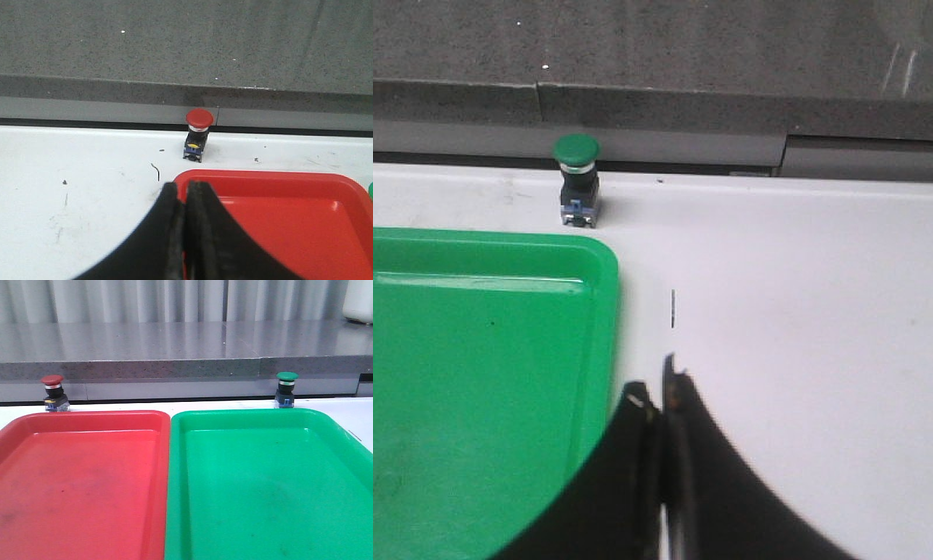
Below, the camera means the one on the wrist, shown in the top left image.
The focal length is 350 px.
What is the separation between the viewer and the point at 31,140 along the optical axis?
0.55 meters

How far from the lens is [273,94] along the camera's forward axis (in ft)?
1.76

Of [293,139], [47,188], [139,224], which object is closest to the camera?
[139,224]

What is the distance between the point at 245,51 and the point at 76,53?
11.04 inches

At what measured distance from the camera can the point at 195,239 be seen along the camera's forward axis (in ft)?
0.31

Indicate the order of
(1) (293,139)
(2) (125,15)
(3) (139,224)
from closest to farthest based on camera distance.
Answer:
(3) (139,224)
(1) (293,139)
(2) (125,15)

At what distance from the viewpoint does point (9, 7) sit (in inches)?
26.02

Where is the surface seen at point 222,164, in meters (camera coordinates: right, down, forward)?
(0.055, 0.037, 0.541)

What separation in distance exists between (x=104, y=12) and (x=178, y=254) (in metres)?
0.67

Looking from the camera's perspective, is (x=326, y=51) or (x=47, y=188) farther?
(x=326, y=51)

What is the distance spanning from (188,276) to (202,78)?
456 millimetres

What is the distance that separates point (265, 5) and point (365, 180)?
1.419 ft

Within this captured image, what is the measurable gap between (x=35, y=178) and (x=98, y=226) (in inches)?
4.83

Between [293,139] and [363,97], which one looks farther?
[293,139]

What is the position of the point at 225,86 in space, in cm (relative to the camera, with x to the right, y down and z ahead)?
(5.8, -8.1, 52.6)

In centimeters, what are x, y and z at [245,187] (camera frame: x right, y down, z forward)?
(8.0, 6.4, 48.6)

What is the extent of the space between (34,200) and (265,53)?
42.7 cm

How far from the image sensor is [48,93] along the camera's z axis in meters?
0.53

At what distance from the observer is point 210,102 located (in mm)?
546

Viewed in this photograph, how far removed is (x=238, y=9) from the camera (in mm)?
740

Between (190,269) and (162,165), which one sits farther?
(162,165)

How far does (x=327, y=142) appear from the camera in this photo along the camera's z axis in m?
0.59

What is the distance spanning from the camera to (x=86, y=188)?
489 mm
